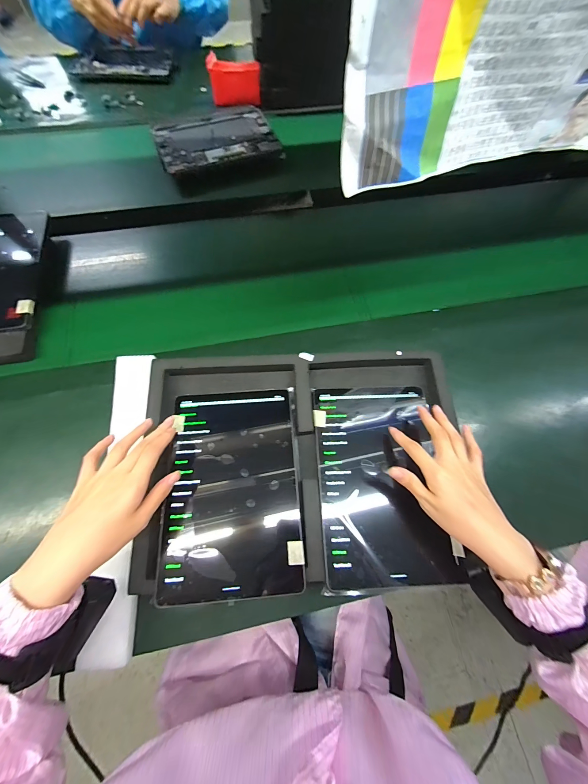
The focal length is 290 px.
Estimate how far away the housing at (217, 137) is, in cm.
66.6
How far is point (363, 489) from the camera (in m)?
0.373
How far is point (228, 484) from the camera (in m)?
0.368
